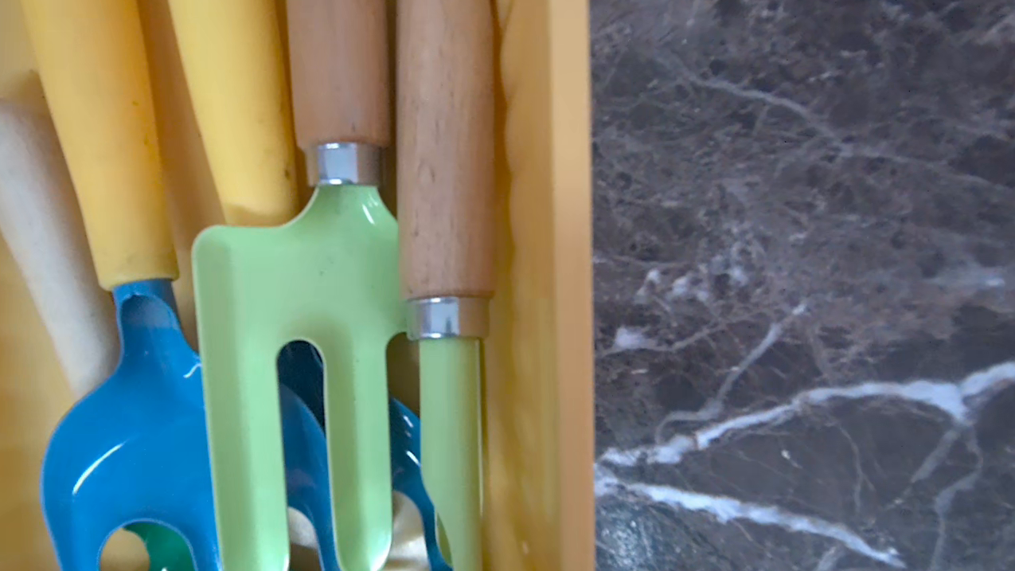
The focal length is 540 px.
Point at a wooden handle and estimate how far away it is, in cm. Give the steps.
Position in the image: (446, 132)
Endpoints: (397, 107), (492, 106)
Apparent size = √((492 − 397)² + (107 − 106)²) = 95 px
Actual size ≈ 2.0 cm
Distance = focal length × actual size ÷ apparent size = 540 × 2.0 ÷ 95 = 11.4 cm
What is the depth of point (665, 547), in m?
0.160
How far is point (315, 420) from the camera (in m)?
0.132
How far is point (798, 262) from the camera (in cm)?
14.7
